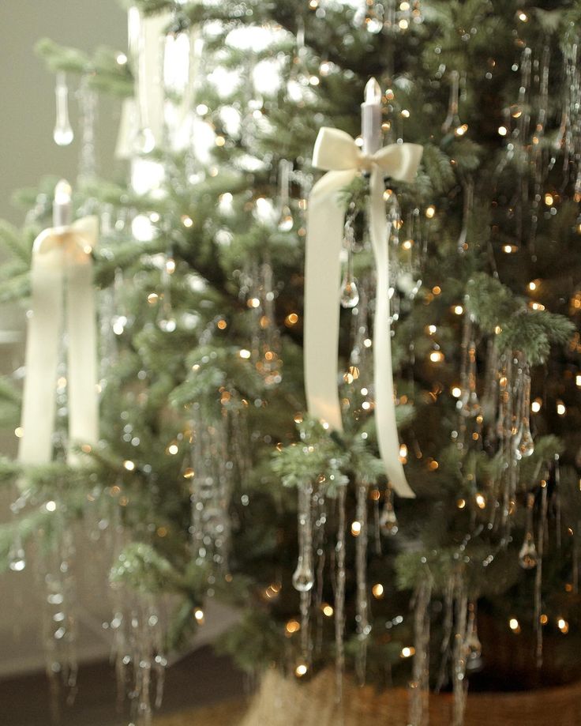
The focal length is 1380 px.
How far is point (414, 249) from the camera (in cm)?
126.6
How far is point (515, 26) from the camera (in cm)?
123.1
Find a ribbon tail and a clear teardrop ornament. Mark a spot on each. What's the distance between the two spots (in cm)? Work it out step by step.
Ribbon tail: at (384, 344), depth ≈ 117.9 cm
Clear teardrop ornament: at (525, 423), depth ≈ 116.8 cm
Difference across the image ≈ 13.6 cm
Depth difference = 117.9 - 116.8 = 1.1 cm
Distance = sqrt(difference across the image^2 + depth difference^2) = sqrt(13.6^2 + 1.1^2) = 13.6 cm
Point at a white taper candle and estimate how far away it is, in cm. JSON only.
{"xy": [371, 118], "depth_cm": 116.9}
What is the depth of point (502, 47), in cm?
123.1
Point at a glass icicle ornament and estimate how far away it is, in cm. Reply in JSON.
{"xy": [340, 594], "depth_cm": 129.8}
